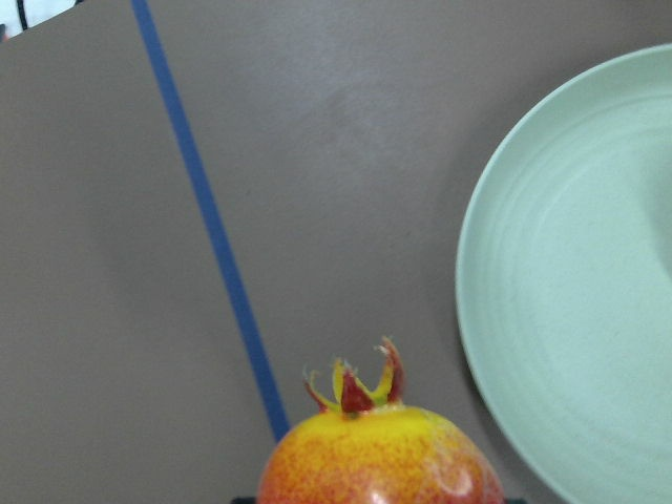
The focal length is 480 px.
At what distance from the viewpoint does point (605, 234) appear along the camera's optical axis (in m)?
0.24

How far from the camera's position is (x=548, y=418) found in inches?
8.94

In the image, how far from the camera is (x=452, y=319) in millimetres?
255

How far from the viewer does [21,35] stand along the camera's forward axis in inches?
12.40

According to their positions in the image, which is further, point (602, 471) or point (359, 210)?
point (359, 210)

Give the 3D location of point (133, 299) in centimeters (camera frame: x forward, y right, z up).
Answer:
(27.6, -11.5, -2.8)

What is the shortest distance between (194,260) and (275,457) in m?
0.14

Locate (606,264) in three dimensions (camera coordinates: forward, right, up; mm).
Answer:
(242, 135, -7)

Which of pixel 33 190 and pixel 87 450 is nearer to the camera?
pixel 87 450

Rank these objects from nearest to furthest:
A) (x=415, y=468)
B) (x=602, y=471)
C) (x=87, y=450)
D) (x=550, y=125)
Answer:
(x=415, y=468), (x=602, y=471), (x=550, y=125), (x=87, y=450)

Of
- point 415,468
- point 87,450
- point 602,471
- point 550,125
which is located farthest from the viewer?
point 87,450

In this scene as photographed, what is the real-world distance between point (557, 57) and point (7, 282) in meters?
0.34

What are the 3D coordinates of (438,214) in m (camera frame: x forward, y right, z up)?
(0.265, 0.056, 0.019)

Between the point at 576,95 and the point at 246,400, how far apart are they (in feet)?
0.76

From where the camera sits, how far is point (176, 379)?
0.872ft

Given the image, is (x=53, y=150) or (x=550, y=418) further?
(x=53, y=150)

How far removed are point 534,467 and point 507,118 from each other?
17.9 cm

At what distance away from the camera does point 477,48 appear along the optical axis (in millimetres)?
278

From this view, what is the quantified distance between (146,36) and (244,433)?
24.7 centimetres

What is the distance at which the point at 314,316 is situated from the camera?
0.26m

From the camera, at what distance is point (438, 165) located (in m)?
0.27

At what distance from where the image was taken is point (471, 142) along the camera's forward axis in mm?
269

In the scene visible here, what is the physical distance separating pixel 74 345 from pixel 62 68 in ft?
0.57
